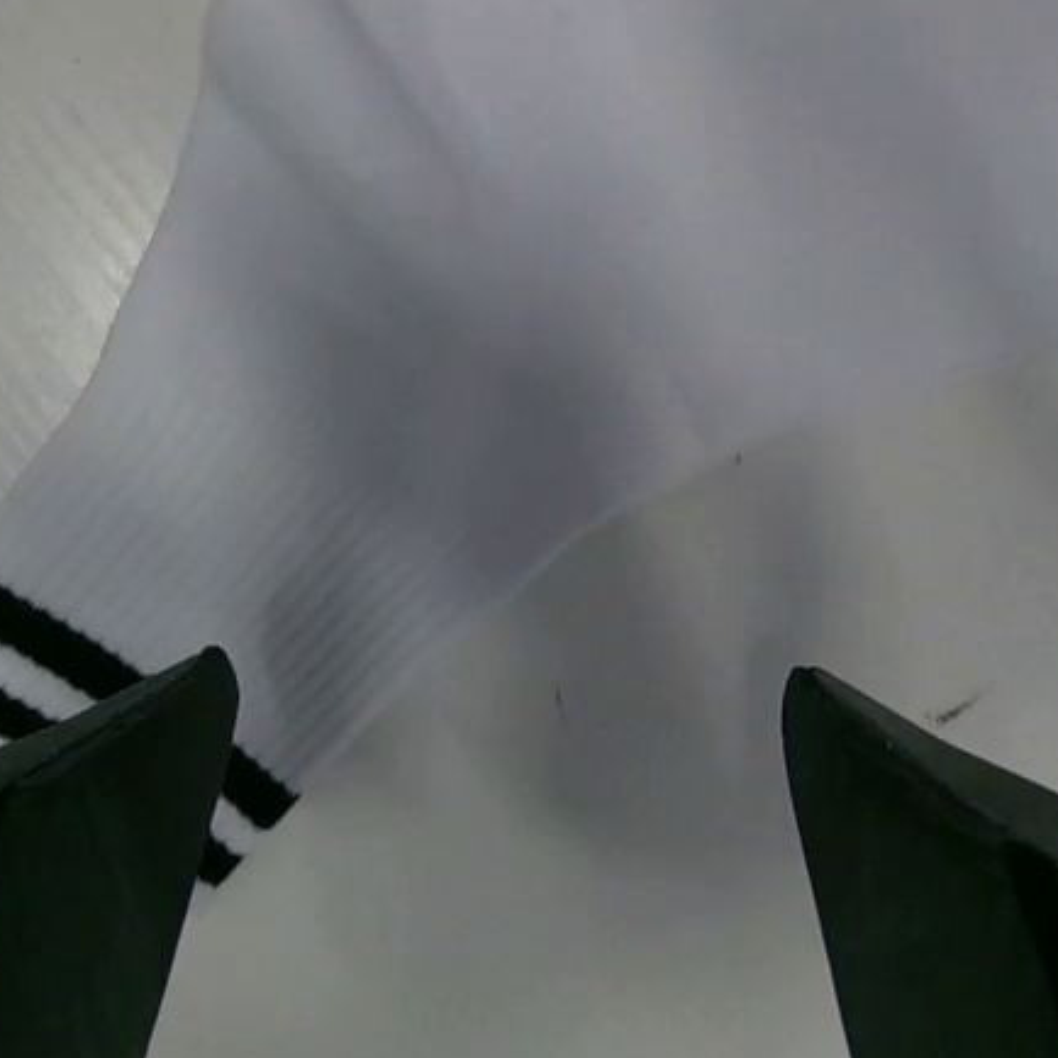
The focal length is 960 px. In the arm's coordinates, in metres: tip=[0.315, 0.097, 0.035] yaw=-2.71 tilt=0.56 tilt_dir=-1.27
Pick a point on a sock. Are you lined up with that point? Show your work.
Sock: at (518, 247)
Spot straight below the gripper: (502, 621)
Offset right in the picture ≈ 0.002 m
Offset up in the picture ≈ 0.064 m
Picture right, in the arm's axes = (cos(yaw), sin(yaw)) = (cos(-2.71), sin(-2.71)) = (-0.908, -0.418)
Picture up, in the arm's axes = (-sin(yaw), cos(yaw)) = (0.418, -0.908)
Move = offset right · picture right + offset up · picture up = 0.002 · (-0.908, -0.418) + 0.064 · (0.418, -0.908) = (0.025, -0.059) m
New position = tip + move = (0.315, 0.097) + (0.025, -0.059) = (0.340, 0.038) m
Length of the move = √(0.025² + (-0.059)²) = 0.064 m
Lined up (within 0.02 m)? 0.064 ≥ 0.02, so no
